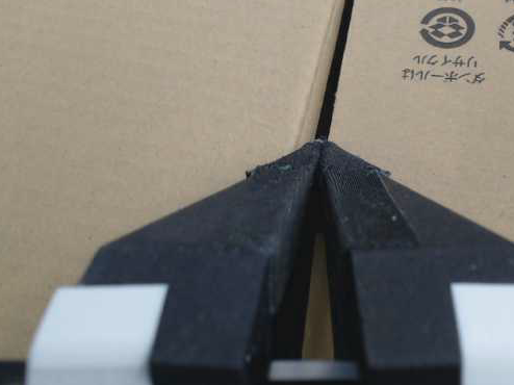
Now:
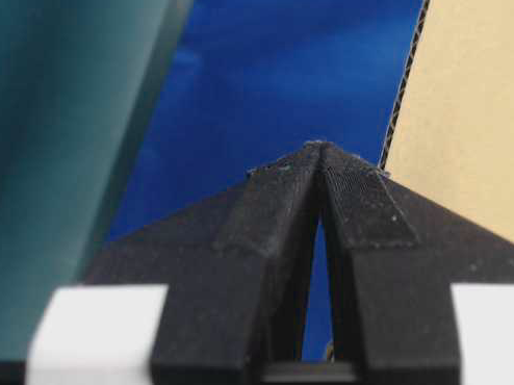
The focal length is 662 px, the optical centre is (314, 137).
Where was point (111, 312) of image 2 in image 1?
on the gripper
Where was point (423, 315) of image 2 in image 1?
on the gripper
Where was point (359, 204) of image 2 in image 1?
on the gripper
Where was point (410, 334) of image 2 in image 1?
on the gripper
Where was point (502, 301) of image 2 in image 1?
on the gripper
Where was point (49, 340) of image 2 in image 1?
on the gripper
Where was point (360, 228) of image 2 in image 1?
on the gripper
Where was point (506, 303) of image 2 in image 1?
on the gripper
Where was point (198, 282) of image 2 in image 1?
on the gripper
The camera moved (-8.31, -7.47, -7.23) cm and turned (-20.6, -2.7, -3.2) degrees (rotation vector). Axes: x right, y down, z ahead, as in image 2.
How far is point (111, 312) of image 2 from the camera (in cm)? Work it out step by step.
Match in image 1: it moves with the camera, so can't triangulate
Depth by eye ≈ 6.8 cm
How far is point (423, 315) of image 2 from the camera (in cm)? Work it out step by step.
Match in image 1: it moves with the camera, so can't triangulate
Depth by eye ≈ 6.9 cm
